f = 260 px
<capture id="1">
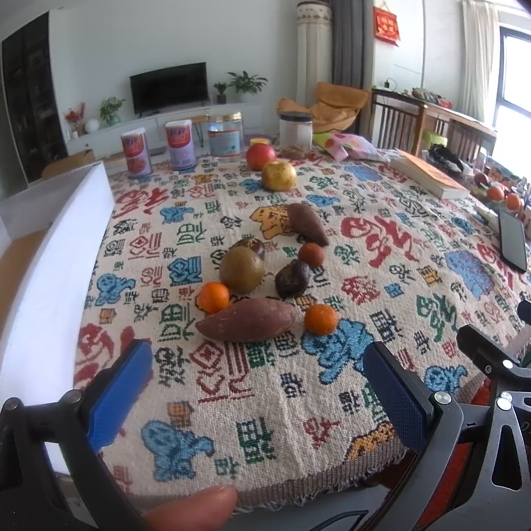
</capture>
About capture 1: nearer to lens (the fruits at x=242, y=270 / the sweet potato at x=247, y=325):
the sweet potato
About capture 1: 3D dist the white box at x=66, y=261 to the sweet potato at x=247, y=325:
23cm
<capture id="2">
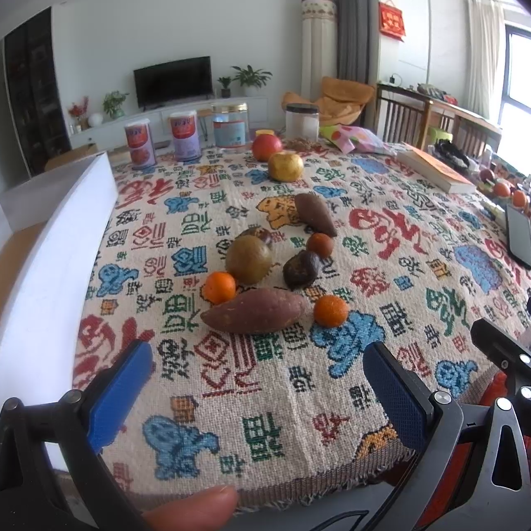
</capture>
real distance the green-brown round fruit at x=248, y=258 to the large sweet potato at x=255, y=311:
6cm
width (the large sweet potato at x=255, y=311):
4cm
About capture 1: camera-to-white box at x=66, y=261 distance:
24cm
